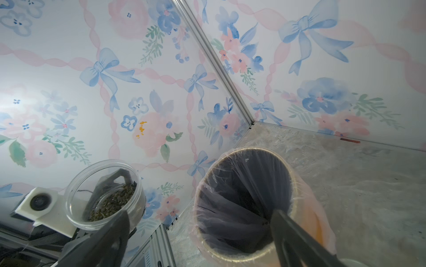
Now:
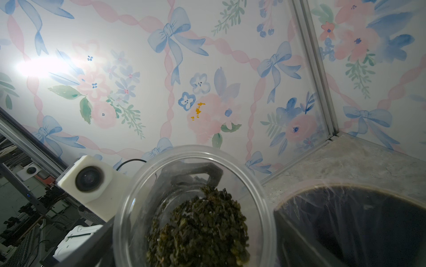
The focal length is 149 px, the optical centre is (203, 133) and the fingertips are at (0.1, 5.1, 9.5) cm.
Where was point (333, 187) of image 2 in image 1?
[230, 155]
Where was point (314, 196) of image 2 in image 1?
[223, 164]
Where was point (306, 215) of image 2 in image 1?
[221, 179]
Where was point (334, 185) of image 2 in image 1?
[231, 153]
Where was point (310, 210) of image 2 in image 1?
[223, 175]
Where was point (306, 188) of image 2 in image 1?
[218, 161]
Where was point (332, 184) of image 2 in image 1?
[230, 153]
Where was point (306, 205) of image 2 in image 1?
[219, 172]
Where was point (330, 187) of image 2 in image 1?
[229, 155]
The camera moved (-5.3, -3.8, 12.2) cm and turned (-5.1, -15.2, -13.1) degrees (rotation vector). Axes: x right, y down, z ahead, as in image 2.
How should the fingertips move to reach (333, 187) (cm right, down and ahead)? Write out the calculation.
Same point in image 1: (230, 155)
Lens distortion: small
Without the rotation = (230, 155) rotated by (5.1, 15.2, 13.1) degrees = (268, 154)
Disparity in x = 268 - 333 = -65 px
Pixels from centre = 268 - 203 = 65 px
Depth = (focal length · move right - pixels from centre · move ahead) / disparity = (149 · (-5.3) - 65 · 12.2) / (-65) = (-789.7 - 793) / (-65) = -1582.7 / (-65) = 24.3 cm
Right of the camera ≈ 21.2 cm
Down from the camera ≈ 8.2 cm
From the fingertips = (right, down, depth) - fingertips = (21.2, 8.2, 24.3) - (0.1, 5.1, 9.5) = (21.1, 3.1, 14.8) cm
Would closing now pinch that exact spot? no
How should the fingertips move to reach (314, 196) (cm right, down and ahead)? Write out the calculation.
Same point in image 1: (223, 164)
Lens distortion: small
Without the rotation = (223, 164) rotated by (5.1, 15.2, 13.1) degrees = (258, 161)
Disparity in x = 258 - 314 = -56 px
Pixels from centre = 258 - 203 = 55 px
Depth = (focal length · move right - pixels from centre · move ahead) / disparity = (149 · (-5.3) - 55 · 12.2) / (-56) = (-789.7 - 671) / (-56) = -1460.7 / (-56) = 26.1 cm
Right of the camera ≈ 19.5 cm
Down from the camera ≈ 10.2 cm
From the fingertips = (right, down, depth) - fingertips = (19.5, 10.2, 26.1) - (0.1, 5.1, 9.5) = (19.4, 5.1, 16.6) cm
Would closing now pinch that exact spot? no
